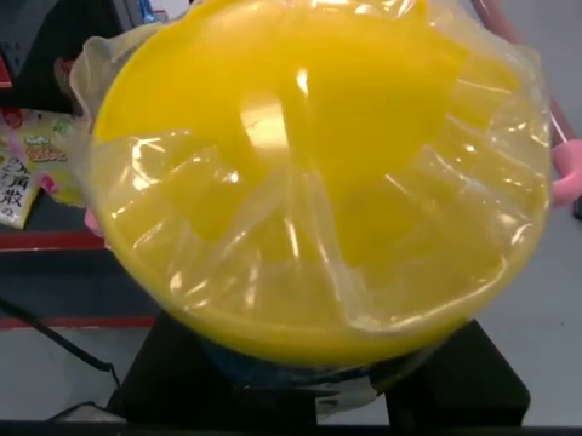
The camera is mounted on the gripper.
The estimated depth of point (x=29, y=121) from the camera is 0.7 meters.
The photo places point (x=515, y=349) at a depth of 1.3 meters.
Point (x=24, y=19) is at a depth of 0.4 meters.
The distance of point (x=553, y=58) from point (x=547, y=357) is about 1.4 meters.
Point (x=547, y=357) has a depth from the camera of 1.3 meters.
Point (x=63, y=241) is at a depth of 0.8 meters.
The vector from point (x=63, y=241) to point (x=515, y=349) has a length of 1.3 meters.
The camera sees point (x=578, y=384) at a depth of 1.2 meters.
